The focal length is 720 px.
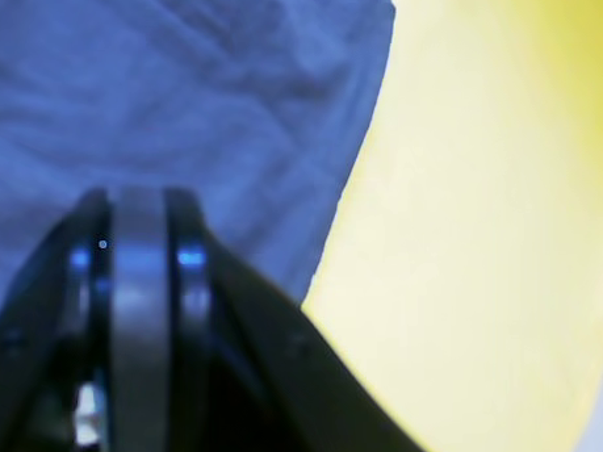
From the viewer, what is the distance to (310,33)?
0.26 metres

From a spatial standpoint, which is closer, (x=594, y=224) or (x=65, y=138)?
(x=65, y=138)

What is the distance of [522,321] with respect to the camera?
0.34m

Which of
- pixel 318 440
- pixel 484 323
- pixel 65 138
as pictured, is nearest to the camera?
pixel 318 440

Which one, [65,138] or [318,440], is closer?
[318,440]

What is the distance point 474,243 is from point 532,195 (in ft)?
0.17

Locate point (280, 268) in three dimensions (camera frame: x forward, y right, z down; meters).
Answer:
(0.243, -0.008, 0.014)

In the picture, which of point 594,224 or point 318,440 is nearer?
point 318,440

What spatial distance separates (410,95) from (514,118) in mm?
72

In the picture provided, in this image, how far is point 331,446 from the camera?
0.07m

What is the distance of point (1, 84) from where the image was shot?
18.1 cm

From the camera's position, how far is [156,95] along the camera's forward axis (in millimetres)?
216

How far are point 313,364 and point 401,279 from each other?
21.1 cm

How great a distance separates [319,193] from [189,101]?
2.38 inches

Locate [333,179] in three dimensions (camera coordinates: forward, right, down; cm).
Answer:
(26.4, 0.9, -1.6)

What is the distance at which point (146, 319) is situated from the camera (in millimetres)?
90

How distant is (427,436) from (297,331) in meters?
0.22

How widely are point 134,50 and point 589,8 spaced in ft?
0.93

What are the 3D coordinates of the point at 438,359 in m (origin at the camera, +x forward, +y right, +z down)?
(0.301, 0.052, 0.053)

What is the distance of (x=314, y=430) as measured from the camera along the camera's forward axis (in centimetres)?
7.1

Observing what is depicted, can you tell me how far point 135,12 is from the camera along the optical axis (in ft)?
0.70

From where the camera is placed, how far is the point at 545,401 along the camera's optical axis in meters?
0.35

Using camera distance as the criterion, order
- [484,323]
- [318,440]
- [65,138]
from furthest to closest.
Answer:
1. [484,323]
2. [65,138]
3. [318,440]
